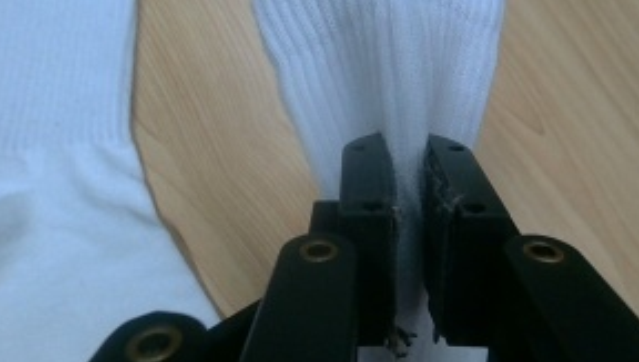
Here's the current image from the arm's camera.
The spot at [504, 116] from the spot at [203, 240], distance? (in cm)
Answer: 15.4 cm
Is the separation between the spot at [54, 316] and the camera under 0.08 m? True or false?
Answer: False
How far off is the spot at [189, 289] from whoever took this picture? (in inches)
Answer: 7.6 in
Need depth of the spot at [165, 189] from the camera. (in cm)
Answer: 20.5 cm
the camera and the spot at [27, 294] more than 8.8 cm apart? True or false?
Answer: True
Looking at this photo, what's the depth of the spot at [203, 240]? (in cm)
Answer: 20.2 cm
